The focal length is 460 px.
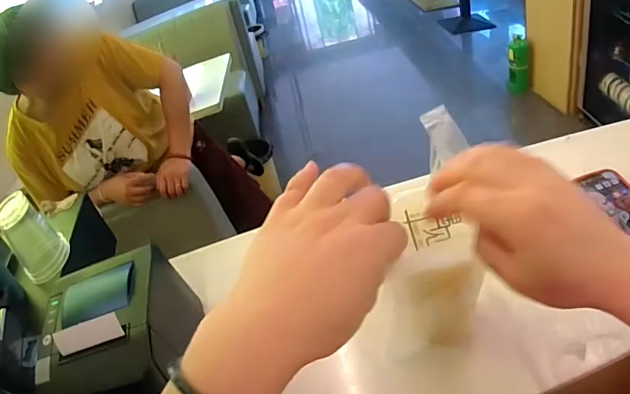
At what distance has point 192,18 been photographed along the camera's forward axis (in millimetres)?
2583

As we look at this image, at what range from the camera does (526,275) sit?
0.228 m

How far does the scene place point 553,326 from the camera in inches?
14.34

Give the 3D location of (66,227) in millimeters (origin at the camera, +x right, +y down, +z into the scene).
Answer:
(-334, 31, 547)

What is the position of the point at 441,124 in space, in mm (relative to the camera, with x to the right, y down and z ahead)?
(90, -53, 323)

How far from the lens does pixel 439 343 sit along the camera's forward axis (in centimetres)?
37.0

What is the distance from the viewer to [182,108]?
1166 mm

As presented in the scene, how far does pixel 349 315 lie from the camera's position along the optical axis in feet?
0.756

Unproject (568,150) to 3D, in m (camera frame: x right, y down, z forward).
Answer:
(0.336, -0.068, 0.552)

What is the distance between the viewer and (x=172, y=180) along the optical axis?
1146 mm

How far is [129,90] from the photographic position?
1.118 m

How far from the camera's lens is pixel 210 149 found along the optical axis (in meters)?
1.434
